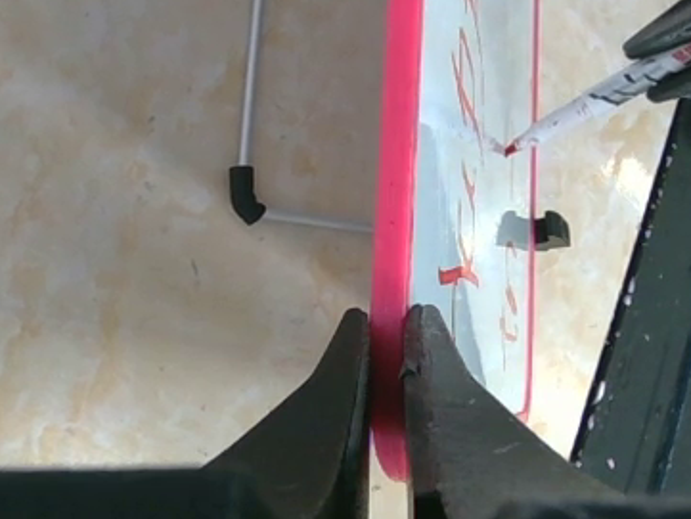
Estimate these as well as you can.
### Work out how far the spot at pixel column 312, row 385 is from the camera's viewpoint.
1. 23 millimeters 2. 107 millimeters 3. 11 millimeters 4. 50 millimeters
2

### Please tell me the depth of the spot at pixel column 632, row 267 as seen from the camera.
1. 486 millimeters 2. 237 millimeters
1

### Between the spot at pixel column 353, row 263 and the spot at pixel column 678, row 437, how far is it?
1. 237 millimeters 2. 472 millimeters
1

### how about the spot at pixel column 69, row 238, is it farther than 700 millimeters from the camera
1. No 2. Yes
1

### How much distance separates the camera from the spot at pixel column 678, row 437?
1. 482 millimeters 2. 300 millimeters 3. 773 millimeters
1

### Could you tell me how far apart the spot at pixel column 303, row 253 and the spot at pixel column 312, row 385 really are?
1. 273 millimeters 2. 568 millimeters
1

### Any idea how far the spot at pixel column 632, row 267 is from the spot at pixel column 69, row 238?
1. 321 millimeters 2. 605 millimeters
1

### If I'm looking through this camera, how far away is the spot at pixel column 353, row 263?
1. 391 millimeters 2. 108 millimeters 3. 166 millimeters 4. 254 millimeters
1

